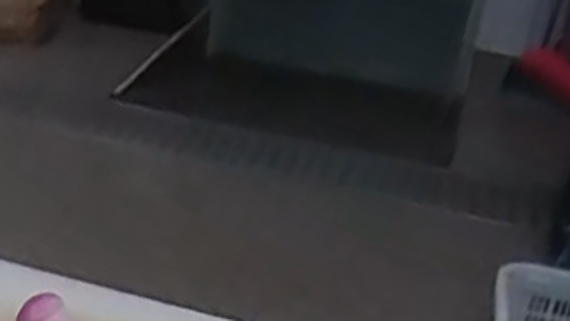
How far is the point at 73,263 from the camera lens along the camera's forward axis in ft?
7.466

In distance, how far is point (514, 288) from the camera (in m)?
2.092

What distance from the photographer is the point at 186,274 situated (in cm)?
238.7

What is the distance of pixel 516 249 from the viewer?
243.5 centimetres

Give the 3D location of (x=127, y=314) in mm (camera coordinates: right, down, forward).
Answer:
(-139, 137, 862)

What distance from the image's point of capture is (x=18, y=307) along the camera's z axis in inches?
33.45

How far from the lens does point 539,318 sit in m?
2.120

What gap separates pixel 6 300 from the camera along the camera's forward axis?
0.857 metres

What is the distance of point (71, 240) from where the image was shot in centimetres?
227.8

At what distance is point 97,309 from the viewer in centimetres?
85.8
